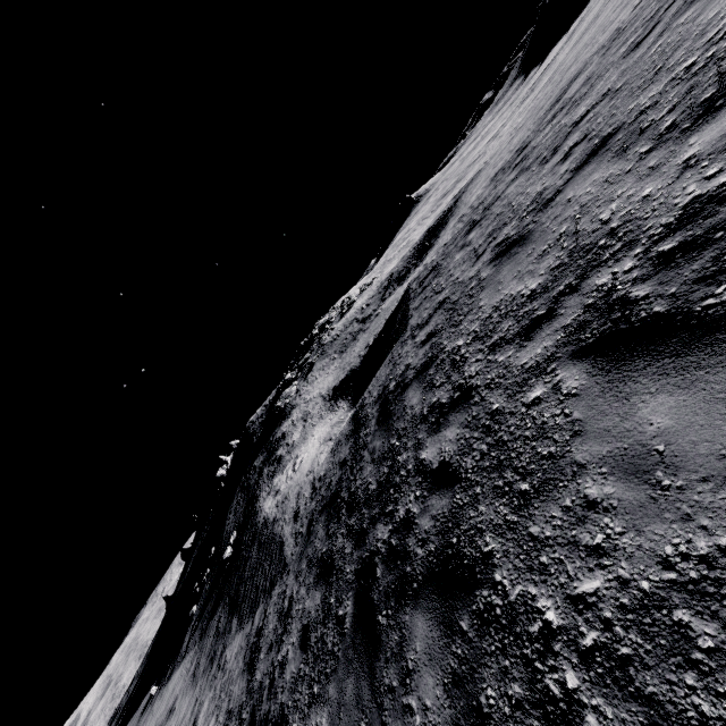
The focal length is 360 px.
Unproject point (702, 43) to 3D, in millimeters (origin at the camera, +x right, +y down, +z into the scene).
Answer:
(3799, -3570, 4059)

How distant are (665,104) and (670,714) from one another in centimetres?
547

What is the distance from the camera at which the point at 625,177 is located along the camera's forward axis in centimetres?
397

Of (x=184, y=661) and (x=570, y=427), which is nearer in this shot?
(x=570, y=427)

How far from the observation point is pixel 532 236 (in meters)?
5.54

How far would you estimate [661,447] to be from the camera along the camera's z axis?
201 centimetres

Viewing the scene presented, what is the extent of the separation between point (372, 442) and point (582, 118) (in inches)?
286

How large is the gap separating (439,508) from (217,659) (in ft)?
43.6

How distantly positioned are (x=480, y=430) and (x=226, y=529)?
30475 millimetres

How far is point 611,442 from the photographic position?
2316 mm

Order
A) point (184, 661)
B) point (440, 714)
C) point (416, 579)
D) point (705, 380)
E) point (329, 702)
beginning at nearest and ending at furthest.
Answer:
point (705, 380), point (440, 714), point (416, 579), point (329, 702), point (184, 661)

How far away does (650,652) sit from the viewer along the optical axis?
5.34 feet

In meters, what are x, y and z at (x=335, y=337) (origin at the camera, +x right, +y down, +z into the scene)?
(-2.62, -2.41, 34.25)

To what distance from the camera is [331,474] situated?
1034cm

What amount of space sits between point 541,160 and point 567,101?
2484 millimetres

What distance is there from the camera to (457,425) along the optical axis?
443 cm

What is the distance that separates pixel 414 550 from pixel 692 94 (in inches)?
218

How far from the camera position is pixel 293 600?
770 centimetres

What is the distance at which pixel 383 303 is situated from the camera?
25875 millimetres

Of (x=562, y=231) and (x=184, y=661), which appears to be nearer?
(x=562, y=231)

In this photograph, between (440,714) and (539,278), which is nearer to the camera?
(440,714)

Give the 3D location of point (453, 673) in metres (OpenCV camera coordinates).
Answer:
(0.66, 2.27, 2.65)

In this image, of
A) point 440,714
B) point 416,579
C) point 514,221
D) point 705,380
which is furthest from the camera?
point 514,221
